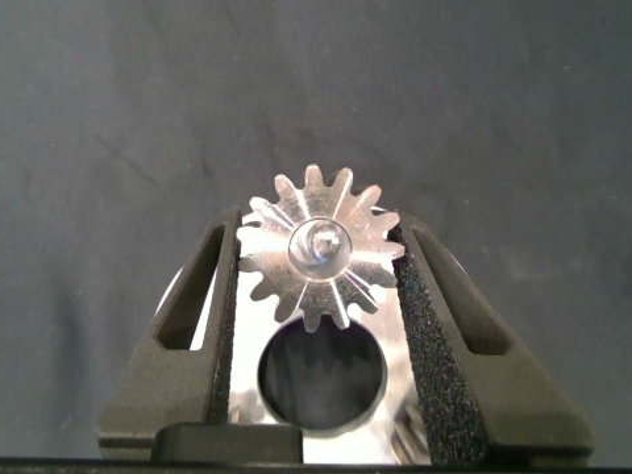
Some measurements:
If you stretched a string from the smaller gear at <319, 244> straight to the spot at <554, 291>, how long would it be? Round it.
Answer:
I'd say 13cm.
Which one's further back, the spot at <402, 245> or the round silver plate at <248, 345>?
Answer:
the round silver plate at <248, 345>
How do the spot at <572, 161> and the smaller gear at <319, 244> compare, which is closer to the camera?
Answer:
The nearer one is the smaller gear at <319, 244>.
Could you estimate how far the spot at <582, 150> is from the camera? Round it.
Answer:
That's 19cm.
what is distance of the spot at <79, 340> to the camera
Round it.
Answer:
Approximately 16cm.
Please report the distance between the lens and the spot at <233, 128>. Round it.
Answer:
I'd estimate 17cm.
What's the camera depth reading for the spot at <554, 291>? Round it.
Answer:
19cm from the camera.
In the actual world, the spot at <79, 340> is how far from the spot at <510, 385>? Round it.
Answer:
Approximately 16cm.
